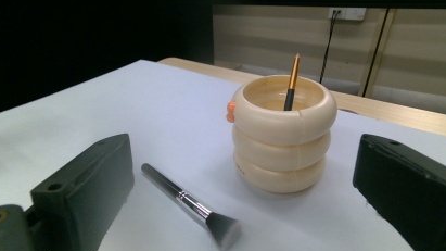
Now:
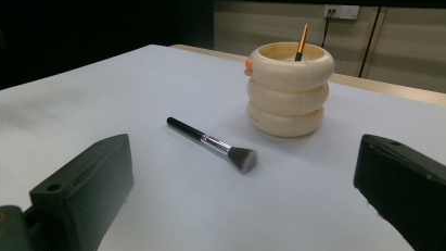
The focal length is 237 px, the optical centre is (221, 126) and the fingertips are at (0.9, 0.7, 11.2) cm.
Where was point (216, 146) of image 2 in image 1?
[194, 209]
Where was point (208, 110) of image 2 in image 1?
[192, 150]
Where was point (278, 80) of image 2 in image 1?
[266, 133]
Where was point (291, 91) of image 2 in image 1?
[282, 145]
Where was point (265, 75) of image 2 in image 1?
[250, 125]
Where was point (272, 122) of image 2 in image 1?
[262, 176]
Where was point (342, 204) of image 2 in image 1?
out of view
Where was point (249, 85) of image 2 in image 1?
[233, 131]
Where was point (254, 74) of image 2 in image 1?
[237, 122]
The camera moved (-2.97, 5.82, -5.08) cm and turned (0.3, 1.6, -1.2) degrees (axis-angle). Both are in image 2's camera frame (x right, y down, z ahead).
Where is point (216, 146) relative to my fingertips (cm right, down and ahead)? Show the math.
In image 1: (194, 209)
Lens distortion: small
With the camera's turn undone = (194, 209) rotated by (-0.3, -1.6, 1.2) degrees = (185, 210)
Disparity in y = 210 − 146 = 64 px
Pixels from centre = 210 − 126 = 84 px
Depth = (focal length × move down − pixels from centre × move ahead) ÷ disparity = (237 × 5.82 − 84 × (-5.08)) ÷ 64 = (1379.34 − (-426.72)) ÷ 64 = 1806.06 ÷ 64 = 28.2 cm
Right of the camera = (x − centre x) × depth ÷ focal length = (216 − 221) × 28.2 ÷ 237 = -0.6 cm
Down from the camera = (y − centre y) × depth ÷ focal length = (146 − 126) × 28.2 ÷ 237 = 2.4 cm
Offset = (right, down, depth) − fingertips = (-0.6, 2.4, 28.2) − (0.9, 0.7, 11.2) = (-1.5, 1.7, 17.0) cm
Would closing now pinch that exact spot? no
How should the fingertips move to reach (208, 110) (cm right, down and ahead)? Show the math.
In image 1: (192, 150)
Lens distortion: small
With the camera's turn undone = (192, 150) rotated by (-0.3, -1.6, 1.2) degrees = (185, 151)
Disparity in y = 151 − 110 = 41 px
Pixels from centre = 151 − 126 = 25 px
Depth = (focal length × move down − pixels from centre × move ahead) ÷ disparity = (237 × 5.82 − 25 × (-5.08)) ÷ 41 = (1379.34 − (-127)) ÷ 41 = 1506.34 ÷ 41 = 36.7 cm
Right of the camera = (x − centre x) × depth ÷ focal length = (208 − 221) × 36.7 ÷ 237 = -2.0 cm
Down from the camera = (y − centre y) × depth ÷ focal length = (110 − 126) × 36.7 ÷ 237 = -2.5 cm
Offset = (right, down, depth) − fingertips = (-2.0, -2.5, 36.7) − (0.9, 0.7, 11.2) = (-2.9, -3.2, 25.5) cm
Would closing now pinch that exact spot? no
